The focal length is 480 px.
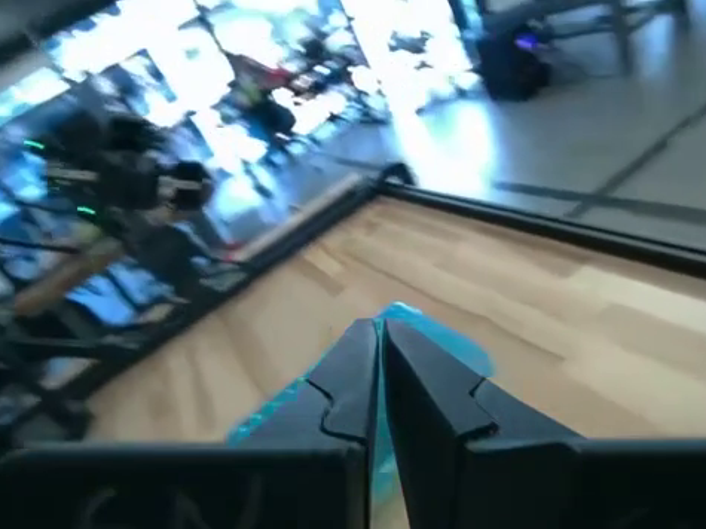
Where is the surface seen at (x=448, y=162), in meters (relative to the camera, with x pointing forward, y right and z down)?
(3.084, 0.603, -0.646)

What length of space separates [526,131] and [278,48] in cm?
214.8

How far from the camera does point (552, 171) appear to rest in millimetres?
2428

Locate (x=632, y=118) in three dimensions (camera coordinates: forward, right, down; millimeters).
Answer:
(2514, 1447, -758)

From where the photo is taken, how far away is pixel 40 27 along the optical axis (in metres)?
3.388

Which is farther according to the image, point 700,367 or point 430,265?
point 430,265

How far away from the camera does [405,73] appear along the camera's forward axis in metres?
4.276

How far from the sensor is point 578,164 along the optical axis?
237.8 centimetres

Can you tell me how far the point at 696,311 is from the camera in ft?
1.232

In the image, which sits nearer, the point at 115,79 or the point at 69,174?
the point at 69,174

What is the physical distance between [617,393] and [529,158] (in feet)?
8.274

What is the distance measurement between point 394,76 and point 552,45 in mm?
1329

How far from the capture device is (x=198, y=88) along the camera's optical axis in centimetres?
381.7

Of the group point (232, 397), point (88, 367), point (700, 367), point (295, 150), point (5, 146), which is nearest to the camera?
point (700, 367)

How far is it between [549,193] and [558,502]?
2455 mm

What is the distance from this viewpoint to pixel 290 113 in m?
4.006

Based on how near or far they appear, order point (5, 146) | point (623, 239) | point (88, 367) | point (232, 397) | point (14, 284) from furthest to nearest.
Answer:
point (5, 146) > point (14, 284) > point (88, 367) > point (232, 397) > point (623, 239)

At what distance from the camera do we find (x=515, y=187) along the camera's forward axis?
248.0 centimetres

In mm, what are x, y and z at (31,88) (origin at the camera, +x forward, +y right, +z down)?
(3369, -2288, -1255)

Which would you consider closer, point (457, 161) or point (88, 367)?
point (88, 367)

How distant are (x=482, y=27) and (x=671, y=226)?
7.423ft

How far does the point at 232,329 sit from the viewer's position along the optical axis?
70.0cm

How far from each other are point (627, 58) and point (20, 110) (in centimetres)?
411.5
